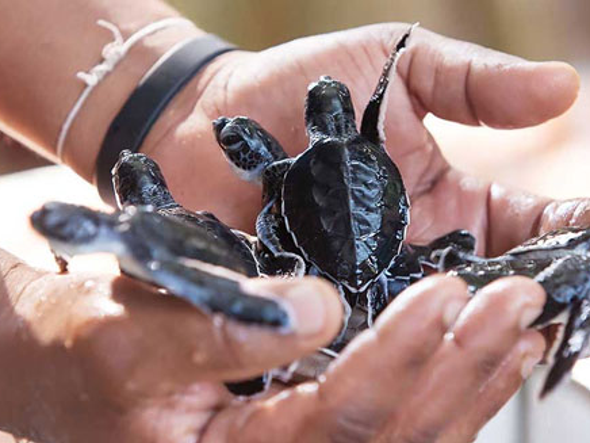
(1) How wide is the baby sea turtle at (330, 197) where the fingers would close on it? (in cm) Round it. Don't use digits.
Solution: Four centimetres.
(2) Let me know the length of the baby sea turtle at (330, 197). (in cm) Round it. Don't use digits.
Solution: Seven centimetres.
